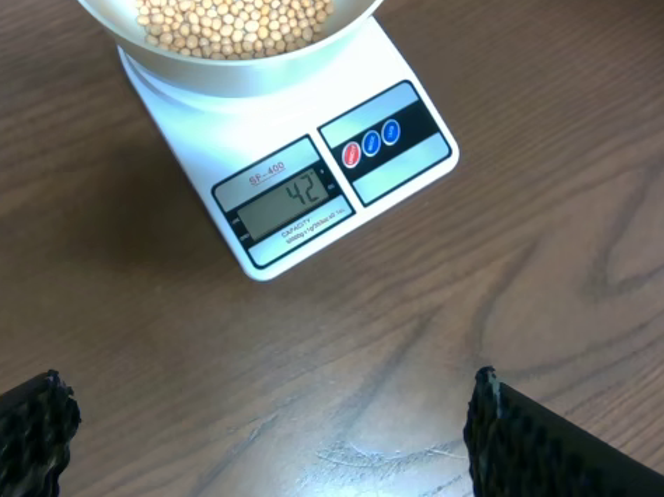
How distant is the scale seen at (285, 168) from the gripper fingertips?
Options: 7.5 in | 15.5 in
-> 7.5 in
